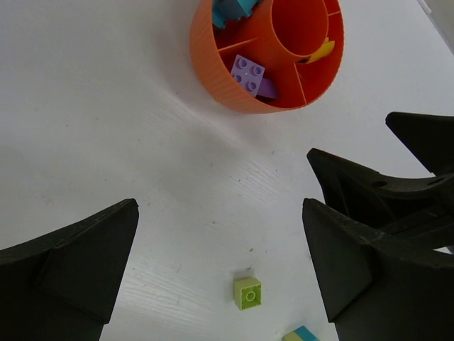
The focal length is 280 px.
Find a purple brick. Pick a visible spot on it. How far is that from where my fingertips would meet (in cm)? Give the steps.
Where the fingertips would meet: at (218, 204), depth ≈ 14.9 cm
Purple brick: at (246, 72), depth ≈ 26.7 cm
Forward = object depth − fingertip depth = 26.7 − 14.9 = 11.8 cm
Right of the fingertips ≈ 2.3 cm
Down from the fingertips ≈ -11.4 cm
Straight-line distance = √(forward² + right² + down²) = √(11.8² + 2.3² + (-11.4)²) = 16.6 cm
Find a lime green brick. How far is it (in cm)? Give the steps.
Location: (248, 289)
Edges: (247, 278), (247, 307)
Size in the image = 307 − 278 = 29 px
True size ≈ 3.7 cm
Distance = focal length × true size / size in the image = 280 × 3.7 / 29 = 35.7 cm
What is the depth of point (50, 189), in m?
0.28
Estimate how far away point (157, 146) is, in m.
0.32
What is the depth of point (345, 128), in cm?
42.6
